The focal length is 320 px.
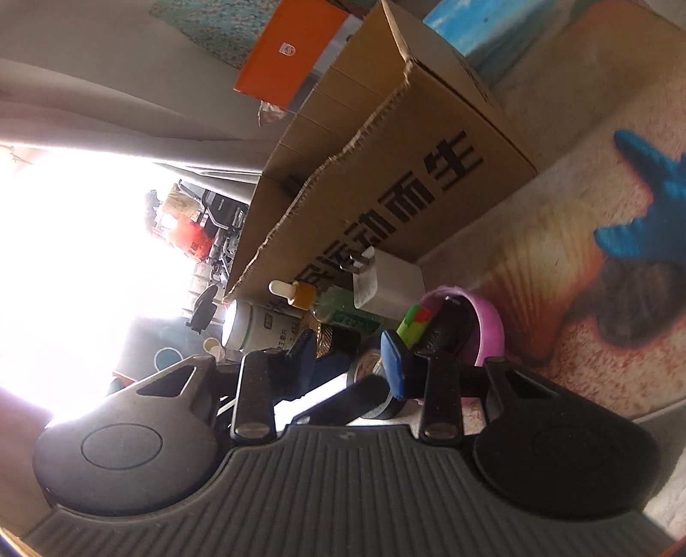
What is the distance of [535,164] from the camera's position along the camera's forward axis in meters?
0.184

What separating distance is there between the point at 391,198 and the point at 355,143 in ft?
0.164

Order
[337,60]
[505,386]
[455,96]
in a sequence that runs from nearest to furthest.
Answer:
[505,386], [455,96], [337,60]

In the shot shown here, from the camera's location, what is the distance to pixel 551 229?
16.2 cm

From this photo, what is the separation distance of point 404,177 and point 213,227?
6.708 feet

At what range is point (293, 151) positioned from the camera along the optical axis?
432mm

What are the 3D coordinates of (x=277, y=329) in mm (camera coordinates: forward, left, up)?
(319, 71, -70)

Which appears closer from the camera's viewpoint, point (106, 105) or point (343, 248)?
point (343, 248)

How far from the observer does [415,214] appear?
216 mm

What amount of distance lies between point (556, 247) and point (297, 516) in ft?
0.591

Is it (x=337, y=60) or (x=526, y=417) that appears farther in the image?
(x=337, y=60)

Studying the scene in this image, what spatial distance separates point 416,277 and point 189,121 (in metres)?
1.460

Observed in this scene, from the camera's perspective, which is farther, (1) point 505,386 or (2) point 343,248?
(2) point 343,248

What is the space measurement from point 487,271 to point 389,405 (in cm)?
11.5

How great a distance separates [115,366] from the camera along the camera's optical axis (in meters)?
1.815

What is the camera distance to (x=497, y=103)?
8.60 inches

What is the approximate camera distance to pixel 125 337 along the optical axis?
1932 millimetres

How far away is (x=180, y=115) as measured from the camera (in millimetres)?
1241

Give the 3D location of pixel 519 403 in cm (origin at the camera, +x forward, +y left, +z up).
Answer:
(6.1, -3.9, -3.2)

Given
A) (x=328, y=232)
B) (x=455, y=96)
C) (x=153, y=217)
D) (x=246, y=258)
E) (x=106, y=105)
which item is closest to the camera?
(x=455, y=96)

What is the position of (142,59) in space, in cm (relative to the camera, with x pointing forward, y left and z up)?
(118.8, 108.4, 107.3)

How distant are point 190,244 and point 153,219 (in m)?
0.595

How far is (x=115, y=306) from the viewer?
1.962 m
